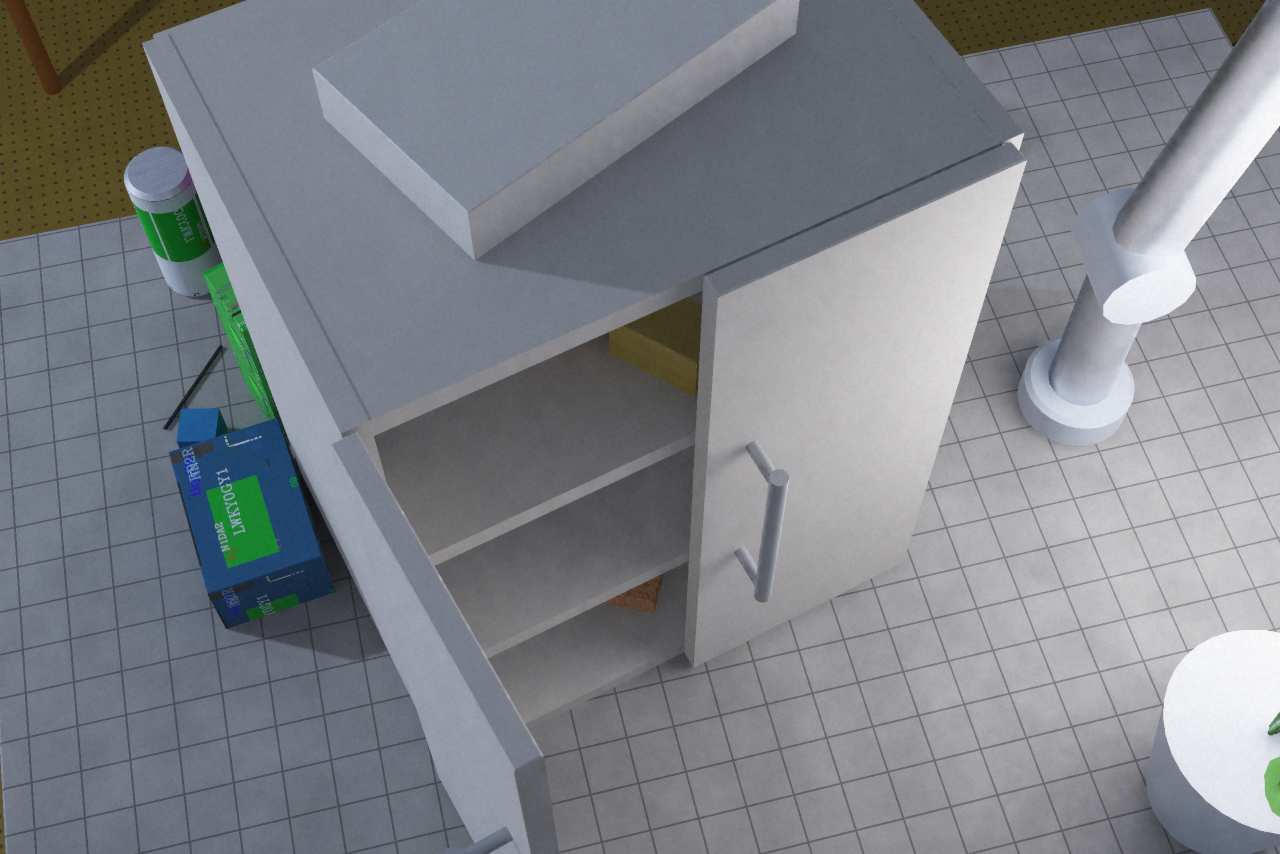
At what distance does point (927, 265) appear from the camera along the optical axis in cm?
87.7

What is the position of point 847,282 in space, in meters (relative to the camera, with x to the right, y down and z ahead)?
(0.106, -0.074, 0.848)

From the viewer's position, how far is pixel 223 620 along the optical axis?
120.5 cm

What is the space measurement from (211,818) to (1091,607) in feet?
2.12

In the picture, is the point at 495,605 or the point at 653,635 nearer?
the point at 495,605

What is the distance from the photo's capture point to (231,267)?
0.99 metres

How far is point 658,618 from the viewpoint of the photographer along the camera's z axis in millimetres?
1206

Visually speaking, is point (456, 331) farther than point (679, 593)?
No

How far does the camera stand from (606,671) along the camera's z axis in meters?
1.19

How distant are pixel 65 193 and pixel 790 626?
69.29 inches

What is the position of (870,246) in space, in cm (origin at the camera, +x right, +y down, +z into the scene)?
(11.5, -9.0, 83.0)

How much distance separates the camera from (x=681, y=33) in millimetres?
831

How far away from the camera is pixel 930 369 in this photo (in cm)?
98.5

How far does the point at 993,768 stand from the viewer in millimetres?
1164

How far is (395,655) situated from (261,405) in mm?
265

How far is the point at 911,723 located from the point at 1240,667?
0.752ft

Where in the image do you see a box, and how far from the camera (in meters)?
(250,523), 1.193 meters

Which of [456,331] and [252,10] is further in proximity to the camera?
[252,10]

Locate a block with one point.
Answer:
(199, 425)
